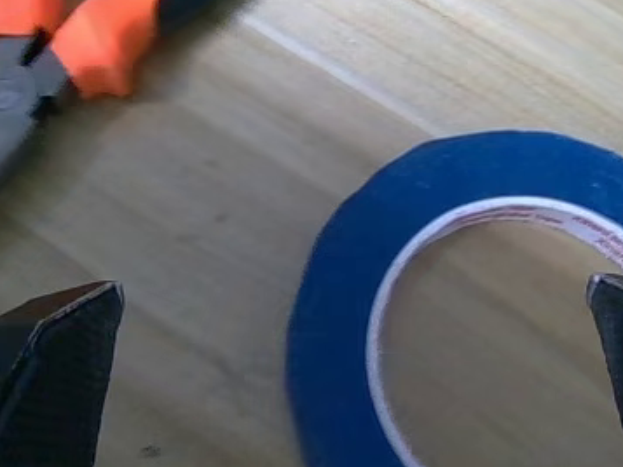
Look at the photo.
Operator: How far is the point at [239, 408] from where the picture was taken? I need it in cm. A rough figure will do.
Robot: 15
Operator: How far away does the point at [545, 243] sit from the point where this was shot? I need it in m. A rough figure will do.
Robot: 0.17
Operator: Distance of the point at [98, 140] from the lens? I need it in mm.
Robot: 169
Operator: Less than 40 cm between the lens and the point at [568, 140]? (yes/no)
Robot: Yes.
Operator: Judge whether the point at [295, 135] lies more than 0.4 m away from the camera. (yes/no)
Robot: No.
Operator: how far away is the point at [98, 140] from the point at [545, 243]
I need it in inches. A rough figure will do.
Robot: 4
